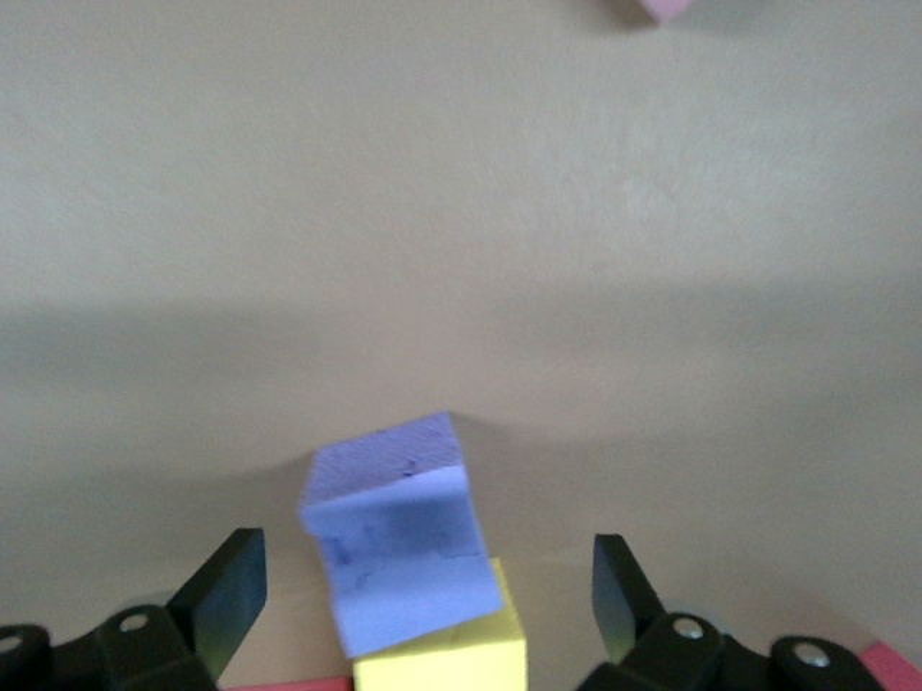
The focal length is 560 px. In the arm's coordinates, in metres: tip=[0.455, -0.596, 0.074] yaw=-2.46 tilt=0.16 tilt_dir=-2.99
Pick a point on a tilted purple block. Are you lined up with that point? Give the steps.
Tilted purple block: at (392, 536)
Where the gripper would land: (427, 543)
Offset right in the picture ~ -0.011 m
Offset up in the picture ~ 0.004 m
Picture right, in the arm's axes = (cos(yaw), sin(yaw)) = (cos(-2.46), sin(-2.46)) = (-0.777, -0.630)
Picture up, in the arm's axes = (-sin(yaw), cos(yaw)) = (0.630, -0.777)
Move = offset right * picture right + offset up * picture up = -0.011 * (-0.777, -0.630) + 0.004 * (0.630, -0.777) = (0.011, 0.004) m
Goal = tip + move = (0.455, -0.596) + (0.011, 0.004) = (0.466, -0.592) m
Distance to move = sqrt(0.011**2 + 0.004**2) = 0.012 m
Lined up (within 0.02 m)? 0.012 < 0.02, so yes
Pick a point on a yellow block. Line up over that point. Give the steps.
Yellow block: at (450, 664)
Where the gripper would land: (427, 543)
Offset right in the picture ~ 0.007 m
Offset up in the picture ~ -0.049 m
Picture right, in the arm's axes = (cos(yaw), sin(yaw)) = (cos(-2.46), sin(-2.46)) = (-0.777, -0.630)
Picture up, in the arm's axes = (-sin(yaw), cos(yaw)) = (0.630, -0.777)
Move = offset right * picture right + offset up * picture up = 0.007 * (-0.777, -0.630) + (-0.049) * (0.630, -0.777) = (-0.036, 0.034) m
Goal = tip + move = (0.455, -0.596) + (-0.036, 0.034) = (0.419, -0.562) m
Distance to move = sqrt((-0.036)**2 + 0.034**2) = 0.050 m
Lined up before the move (within 0.02 m)? 0.050 >= 0.02, so no
